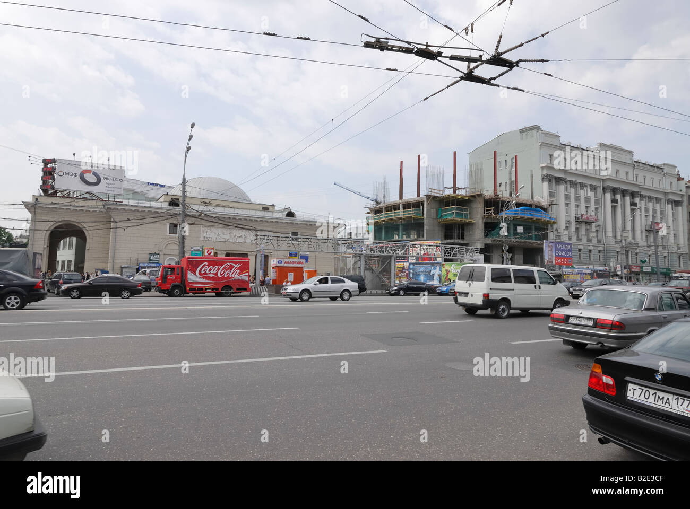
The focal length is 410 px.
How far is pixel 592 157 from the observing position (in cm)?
6681

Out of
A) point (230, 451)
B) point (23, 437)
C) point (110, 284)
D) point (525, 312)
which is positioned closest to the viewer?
point (23, 437)

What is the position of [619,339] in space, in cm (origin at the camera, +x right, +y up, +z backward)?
(505, -156, -759)

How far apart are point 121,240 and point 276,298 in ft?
86.0

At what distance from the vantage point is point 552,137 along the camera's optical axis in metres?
62.8

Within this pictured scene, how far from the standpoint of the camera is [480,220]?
2320 inches

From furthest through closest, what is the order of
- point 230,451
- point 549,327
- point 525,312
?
point 525,312
point 549,327
point 230,451

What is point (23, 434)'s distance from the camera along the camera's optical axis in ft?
8.97

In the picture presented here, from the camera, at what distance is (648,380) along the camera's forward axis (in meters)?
3.39

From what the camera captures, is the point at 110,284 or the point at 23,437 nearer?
the point at 23,437

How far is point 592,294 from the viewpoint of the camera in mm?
9164

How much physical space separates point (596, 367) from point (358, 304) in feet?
50.9

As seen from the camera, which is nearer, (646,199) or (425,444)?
(425,444)

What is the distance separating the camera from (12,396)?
2766mm

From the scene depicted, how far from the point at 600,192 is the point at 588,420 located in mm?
76167

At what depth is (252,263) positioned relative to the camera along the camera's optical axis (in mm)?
51375

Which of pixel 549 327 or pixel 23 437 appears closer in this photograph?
pixel 23 437

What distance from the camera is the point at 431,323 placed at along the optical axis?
1212cm

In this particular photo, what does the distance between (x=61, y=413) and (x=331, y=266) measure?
48.0 m

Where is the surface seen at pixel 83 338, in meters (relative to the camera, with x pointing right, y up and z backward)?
(-5.44, -1.74, -8.61)

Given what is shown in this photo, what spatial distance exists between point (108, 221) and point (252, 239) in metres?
15.4

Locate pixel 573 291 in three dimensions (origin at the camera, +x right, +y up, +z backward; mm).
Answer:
(17048, -2752, -30844)

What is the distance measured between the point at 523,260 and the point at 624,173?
26.1 m
